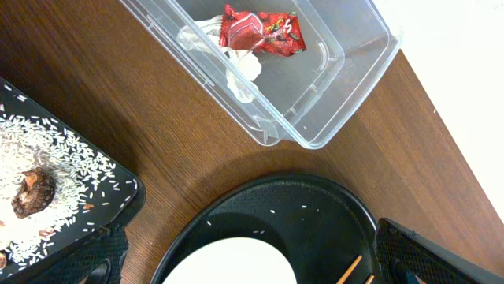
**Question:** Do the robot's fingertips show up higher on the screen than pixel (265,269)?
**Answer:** Yes.

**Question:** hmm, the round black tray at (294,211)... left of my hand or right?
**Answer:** Right.

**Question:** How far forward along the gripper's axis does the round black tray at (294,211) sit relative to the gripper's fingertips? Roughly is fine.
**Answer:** 21 cm.

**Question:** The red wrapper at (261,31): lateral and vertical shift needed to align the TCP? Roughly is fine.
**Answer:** 1 cm right, then 6 cm up.

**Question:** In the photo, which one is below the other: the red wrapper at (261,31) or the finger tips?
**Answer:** The finger tips.

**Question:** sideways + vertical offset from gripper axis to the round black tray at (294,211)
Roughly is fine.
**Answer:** 6 cm right, then 17 cm down.

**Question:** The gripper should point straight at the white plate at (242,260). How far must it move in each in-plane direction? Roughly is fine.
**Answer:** 1 cm left, then 21 cm down.

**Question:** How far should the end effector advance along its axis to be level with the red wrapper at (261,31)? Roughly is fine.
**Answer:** 26 cm.

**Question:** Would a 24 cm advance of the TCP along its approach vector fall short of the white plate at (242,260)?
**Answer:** No.

